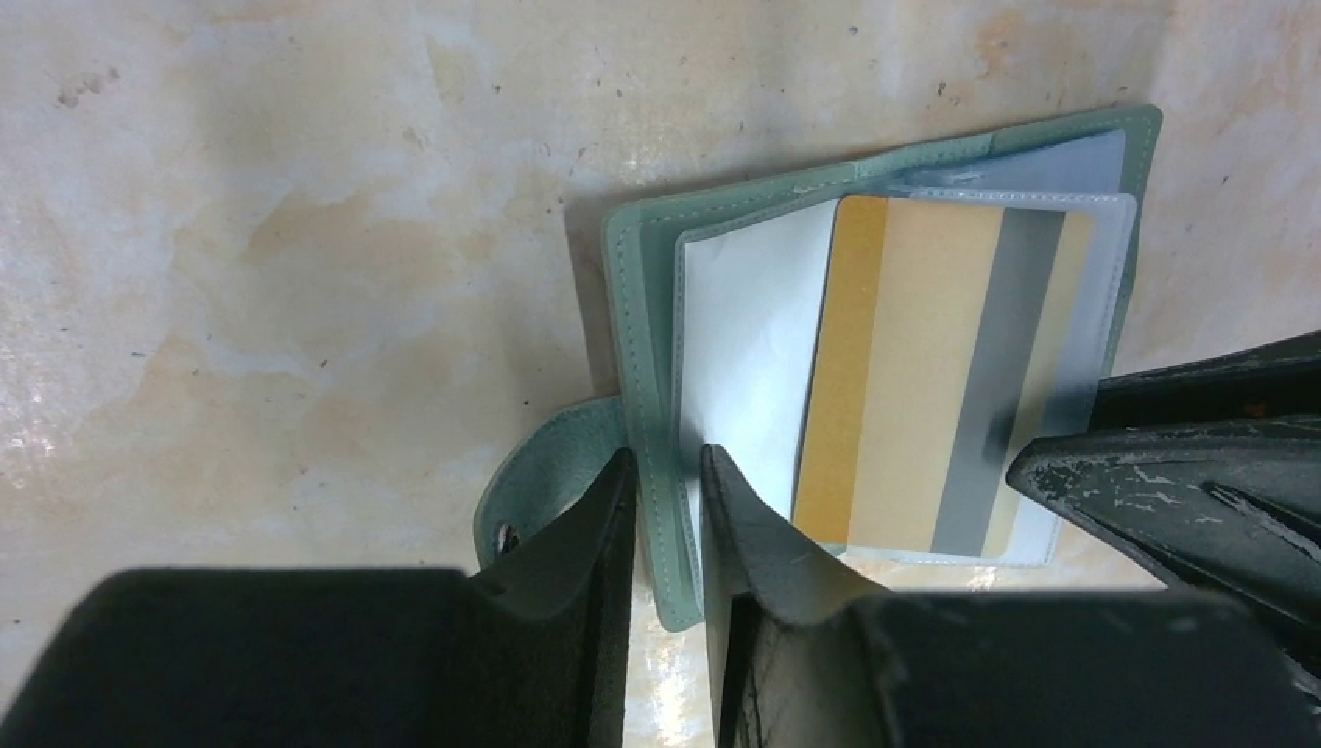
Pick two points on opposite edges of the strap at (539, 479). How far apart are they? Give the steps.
Actual size ≈ 4.2 cm
Opposite edges: (474, 536), (621, 408)
Size in pixels = √((621 − 474)² + (536 − 408)²) = 195 px
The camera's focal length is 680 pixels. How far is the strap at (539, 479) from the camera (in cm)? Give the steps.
Depth = focal length × actual size / size in pixels = 680 × 4.2 / 195 = 14.6 cm
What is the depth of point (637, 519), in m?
0.161
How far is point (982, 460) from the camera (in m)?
0.161
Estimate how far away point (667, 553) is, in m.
0.162
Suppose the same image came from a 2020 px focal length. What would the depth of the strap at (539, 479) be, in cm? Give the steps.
Depth = focal length × actual size / size in pixels = 2020 × 4.2 / 195 = 43.5 cm
